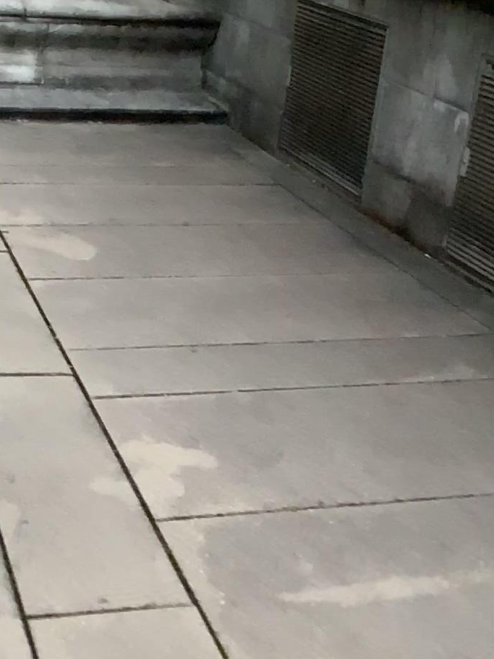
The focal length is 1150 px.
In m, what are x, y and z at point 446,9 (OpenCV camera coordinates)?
(0.85, -1.37, 5.10)

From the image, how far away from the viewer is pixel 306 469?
323 cm

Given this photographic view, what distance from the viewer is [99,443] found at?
3242 millimetres

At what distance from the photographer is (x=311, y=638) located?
8.20ft

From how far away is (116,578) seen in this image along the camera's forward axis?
2.62 m

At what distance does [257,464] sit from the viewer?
3230 millimetres

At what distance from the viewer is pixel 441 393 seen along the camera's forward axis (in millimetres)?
3846

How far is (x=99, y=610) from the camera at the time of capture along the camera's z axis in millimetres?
2492

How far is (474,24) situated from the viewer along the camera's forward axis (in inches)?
195

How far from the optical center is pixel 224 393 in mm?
3656
